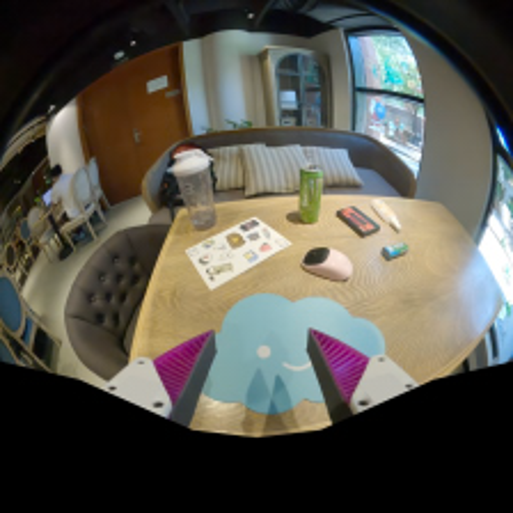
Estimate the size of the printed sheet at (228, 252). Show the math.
Actual span ≈ 21.2 cm
Edges: (198, 270), (272, 227)
Span in the image = √((272 − 198)² + (270 − 227)²) = 86 px
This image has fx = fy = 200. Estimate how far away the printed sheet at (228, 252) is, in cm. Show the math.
Depth = focal length × actual span ÷ span in the image = 200 × 21.2 ÷ 86 = 49.3 cm
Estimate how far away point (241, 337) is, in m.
0.307
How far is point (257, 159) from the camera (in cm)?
119.3
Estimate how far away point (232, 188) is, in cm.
121.9
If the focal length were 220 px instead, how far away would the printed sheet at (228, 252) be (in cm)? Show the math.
Depth = focal length × actual span ÷ span in the image = 220 × 21.2 ÷ 86 = 54.2 cm
